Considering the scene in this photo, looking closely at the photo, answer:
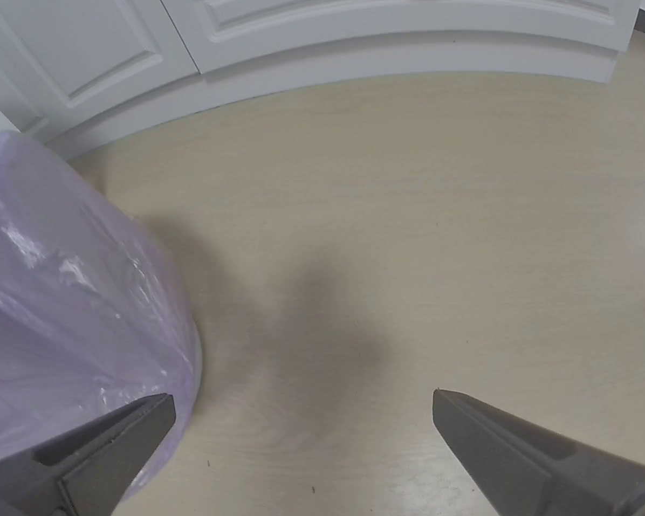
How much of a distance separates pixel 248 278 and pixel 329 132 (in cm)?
24.5

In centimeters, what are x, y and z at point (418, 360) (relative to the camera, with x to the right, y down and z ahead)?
(8.5, 8.8, 23.1)

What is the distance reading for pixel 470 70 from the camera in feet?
1.361

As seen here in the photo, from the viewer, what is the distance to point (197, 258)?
330 mm

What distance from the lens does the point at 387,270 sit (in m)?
0.276

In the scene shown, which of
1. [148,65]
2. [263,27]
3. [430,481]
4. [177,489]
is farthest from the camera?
[148,65]

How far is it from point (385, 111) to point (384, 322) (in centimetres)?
31.6

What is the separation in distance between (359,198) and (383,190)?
3.0 cm

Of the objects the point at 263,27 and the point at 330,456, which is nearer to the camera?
the point at 330,456

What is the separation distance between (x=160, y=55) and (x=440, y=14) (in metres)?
0.471

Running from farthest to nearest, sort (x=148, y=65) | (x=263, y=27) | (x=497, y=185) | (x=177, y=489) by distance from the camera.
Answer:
(x=148, y=65) > (x=263, y=27) > (x=497, y=185) > (x=177, y=489)

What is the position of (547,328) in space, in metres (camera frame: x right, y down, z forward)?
(0.209, 0.064, 0.218)

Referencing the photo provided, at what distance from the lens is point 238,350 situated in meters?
0.266

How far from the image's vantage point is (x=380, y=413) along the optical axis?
8.53 inches

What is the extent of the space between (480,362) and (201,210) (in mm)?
375

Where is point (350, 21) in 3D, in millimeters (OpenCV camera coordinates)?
(50, -359, 351)

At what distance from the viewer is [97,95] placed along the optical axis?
429 millimetres

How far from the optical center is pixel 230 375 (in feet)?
0.835

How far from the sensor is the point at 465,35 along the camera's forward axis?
0.354 meters

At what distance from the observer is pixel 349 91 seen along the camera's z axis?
17.30 inches

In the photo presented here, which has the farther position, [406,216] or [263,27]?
[263,27]

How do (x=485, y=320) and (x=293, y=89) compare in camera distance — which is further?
(x=293, y=89)

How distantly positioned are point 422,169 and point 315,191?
13.5 centimetres
